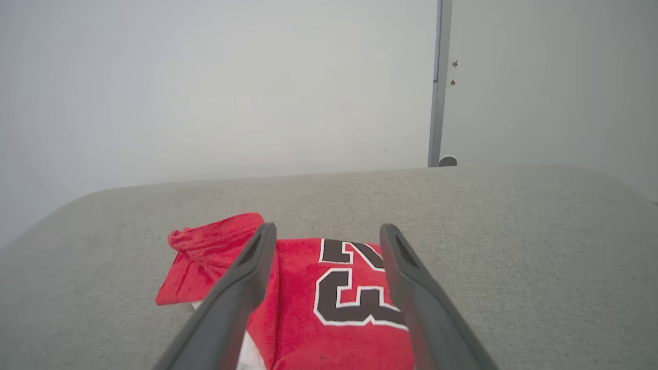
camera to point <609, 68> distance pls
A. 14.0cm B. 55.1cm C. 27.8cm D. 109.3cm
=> B
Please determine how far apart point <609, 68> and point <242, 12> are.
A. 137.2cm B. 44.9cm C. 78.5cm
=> C
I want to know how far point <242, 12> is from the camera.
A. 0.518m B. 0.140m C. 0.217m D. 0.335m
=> A
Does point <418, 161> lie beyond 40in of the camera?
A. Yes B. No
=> B
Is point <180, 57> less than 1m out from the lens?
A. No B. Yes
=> B
